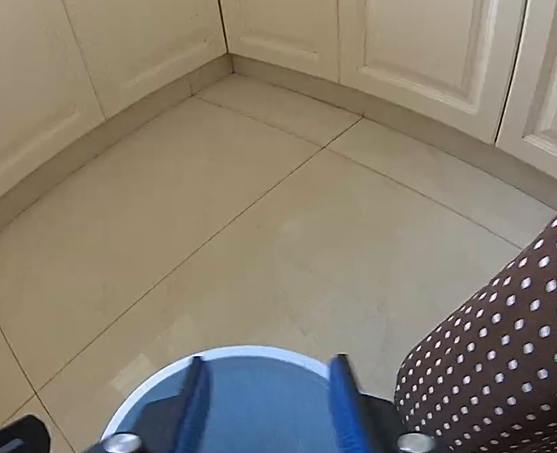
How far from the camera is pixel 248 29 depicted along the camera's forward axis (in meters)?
1.087

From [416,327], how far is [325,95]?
699mm

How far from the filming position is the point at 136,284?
742 mm

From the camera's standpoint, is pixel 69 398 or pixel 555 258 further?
pixel 69 398

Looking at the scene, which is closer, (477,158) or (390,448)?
(390,448)

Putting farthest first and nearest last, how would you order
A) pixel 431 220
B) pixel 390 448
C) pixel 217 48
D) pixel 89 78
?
pixel 217 48 → pixel 89 78 → pixel 431 220 → pixel 390 448

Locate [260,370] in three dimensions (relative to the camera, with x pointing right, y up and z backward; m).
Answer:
(-0.016, -0.129, -0.353)

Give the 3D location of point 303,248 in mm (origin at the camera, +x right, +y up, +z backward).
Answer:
(47, -41, -768)

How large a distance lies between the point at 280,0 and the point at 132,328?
851 mm

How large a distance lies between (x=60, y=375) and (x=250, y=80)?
1001mm

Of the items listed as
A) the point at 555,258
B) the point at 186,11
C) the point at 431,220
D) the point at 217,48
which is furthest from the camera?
the point at 217,48

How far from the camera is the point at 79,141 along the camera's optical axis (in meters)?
0.978

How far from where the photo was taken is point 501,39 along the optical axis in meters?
0.633

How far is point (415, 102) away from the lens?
88.1cm

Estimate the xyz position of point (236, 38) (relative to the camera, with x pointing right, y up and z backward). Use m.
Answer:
(-0.123, 0.573, -1.145)

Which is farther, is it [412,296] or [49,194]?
[49,194]

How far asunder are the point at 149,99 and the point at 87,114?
197 mm

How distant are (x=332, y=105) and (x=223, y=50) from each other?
39.9 cm

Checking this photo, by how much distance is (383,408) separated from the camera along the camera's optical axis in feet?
0.290

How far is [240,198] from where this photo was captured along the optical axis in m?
0.874

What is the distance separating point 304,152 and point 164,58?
49.1cm

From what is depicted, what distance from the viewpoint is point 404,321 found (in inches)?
25.42

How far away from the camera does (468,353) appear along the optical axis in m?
0.185
